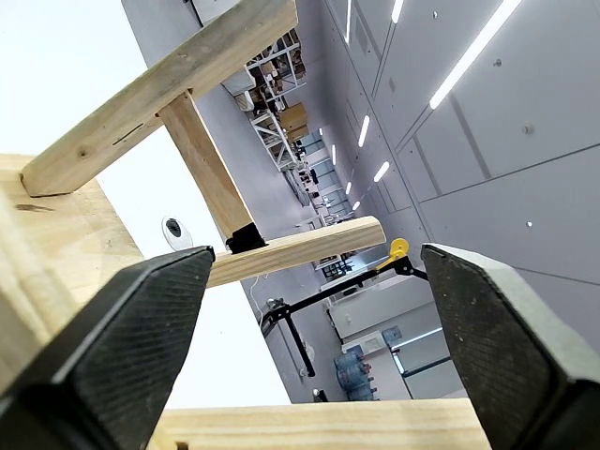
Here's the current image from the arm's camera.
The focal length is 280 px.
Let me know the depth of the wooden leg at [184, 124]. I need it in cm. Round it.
That's 20 centimeters.

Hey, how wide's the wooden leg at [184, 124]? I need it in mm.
About 24 millimeters, judging by the image.

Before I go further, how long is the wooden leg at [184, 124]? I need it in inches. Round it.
Roughly 4 inches.

